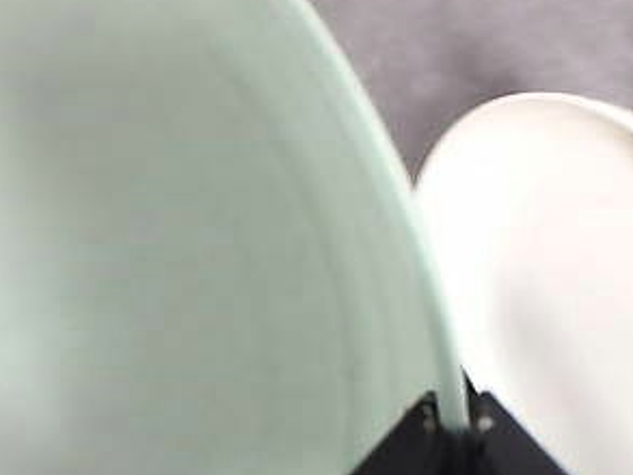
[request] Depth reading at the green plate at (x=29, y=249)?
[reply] 7.3 inches
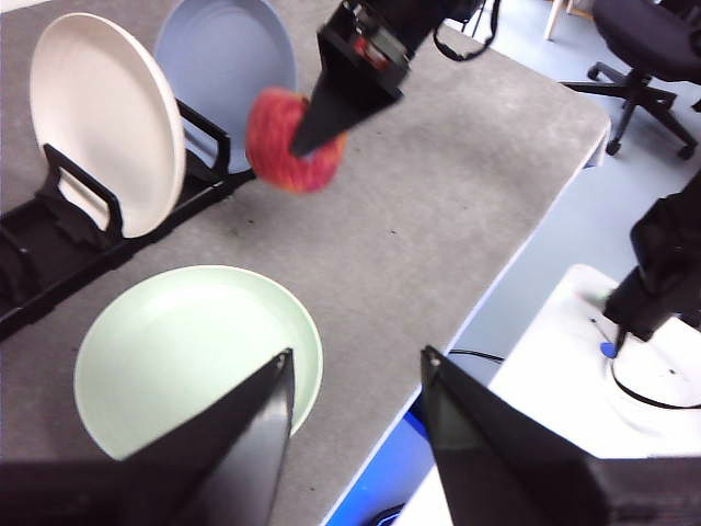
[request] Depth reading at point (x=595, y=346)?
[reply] 21.2 inches
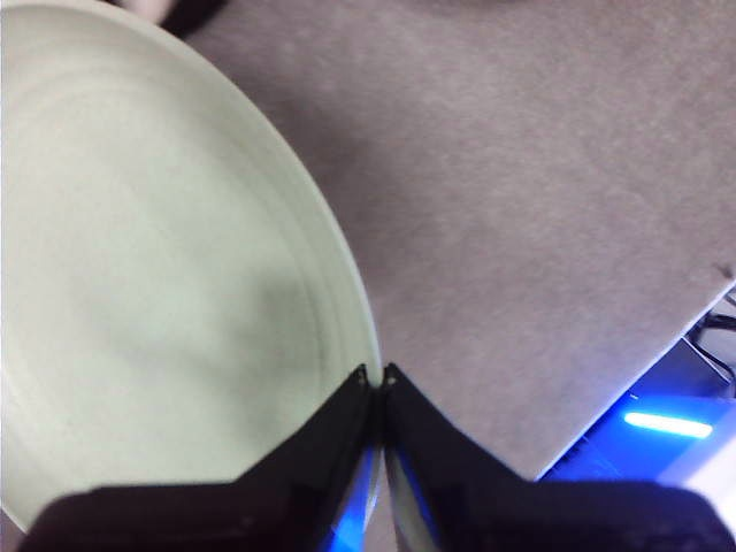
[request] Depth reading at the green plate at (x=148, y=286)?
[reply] 6.8 inches
